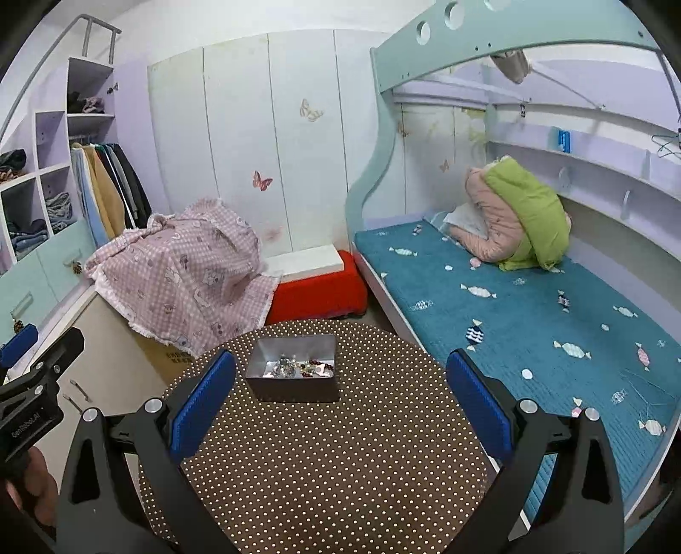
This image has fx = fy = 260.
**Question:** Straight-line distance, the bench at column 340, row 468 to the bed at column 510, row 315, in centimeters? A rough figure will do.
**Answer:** Just about 90 cm.

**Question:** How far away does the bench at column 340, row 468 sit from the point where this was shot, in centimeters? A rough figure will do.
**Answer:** 29 cm or so.

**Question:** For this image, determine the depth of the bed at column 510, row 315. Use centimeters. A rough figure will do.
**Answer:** 87 cm, roughly.

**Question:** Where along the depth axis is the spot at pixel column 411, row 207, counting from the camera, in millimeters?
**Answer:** Approximately 1725 mm.

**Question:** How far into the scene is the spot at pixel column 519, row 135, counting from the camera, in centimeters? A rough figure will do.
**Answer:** The camera is 127 cm from the spot at pixel column 519, row 135.

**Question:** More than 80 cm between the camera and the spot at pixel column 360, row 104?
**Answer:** yes

